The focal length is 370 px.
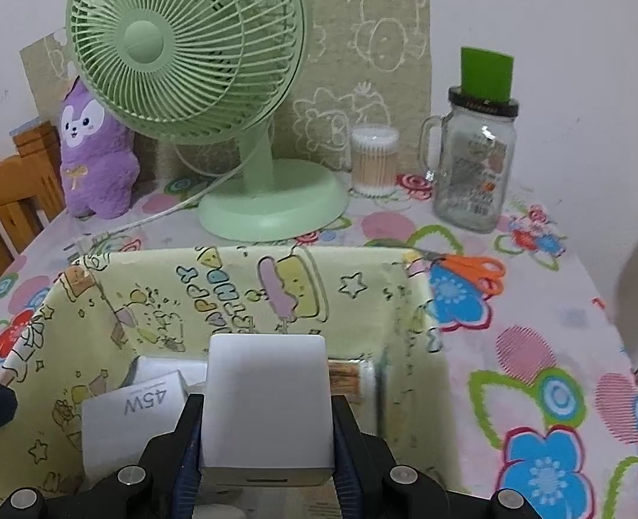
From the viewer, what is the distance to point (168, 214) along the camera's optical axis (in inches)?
16.69

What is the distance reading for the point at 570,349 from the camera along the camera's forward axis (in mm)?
240

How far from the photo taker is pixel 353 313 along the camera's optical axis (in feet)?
0.632

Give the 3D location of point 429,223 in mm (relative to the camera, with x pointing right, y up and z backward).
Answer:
(119, 40, -379)

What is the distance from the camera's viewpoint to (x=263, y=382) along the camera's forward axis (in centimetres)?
10.3

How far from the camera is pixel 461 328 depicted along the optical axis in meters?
0.262

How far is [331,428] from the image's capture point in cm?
9.6

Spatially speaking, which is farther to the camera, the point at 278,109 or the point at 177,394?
the point at 278,109

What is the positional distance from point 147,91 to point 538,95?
0.464m

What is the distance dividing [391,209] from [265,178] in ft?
0.468

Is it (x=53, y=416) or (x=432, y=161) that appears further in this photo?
(x=432, y=161)

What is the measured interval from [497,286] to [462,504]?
266 mm

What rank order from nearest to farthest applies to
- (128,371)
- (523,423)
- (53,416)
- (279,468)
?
(279,468) → (53,416) → (523,423) → (128,371)

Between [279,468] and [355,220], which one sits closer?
[279,468]

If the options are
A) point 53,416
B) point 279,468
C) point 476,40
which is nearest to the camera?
point 279,468

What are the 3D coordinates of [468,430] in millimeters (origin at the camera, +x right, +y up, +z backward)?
(97, -101, -195)

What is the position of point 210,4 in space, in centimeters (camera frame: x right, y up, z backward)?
(-6.2, 17.2, -19.1)

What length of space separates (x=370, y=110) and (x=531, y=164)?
0.797 feet

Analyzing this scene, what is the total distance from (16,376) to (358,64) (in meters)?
0.459

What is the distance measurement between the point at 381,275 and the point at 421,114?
34.3 cm

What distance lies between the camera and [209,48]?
214 millimetres

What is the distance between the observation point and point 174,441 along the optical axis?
8.2 cm

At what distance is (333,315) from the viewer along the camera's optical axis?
0.638 ft
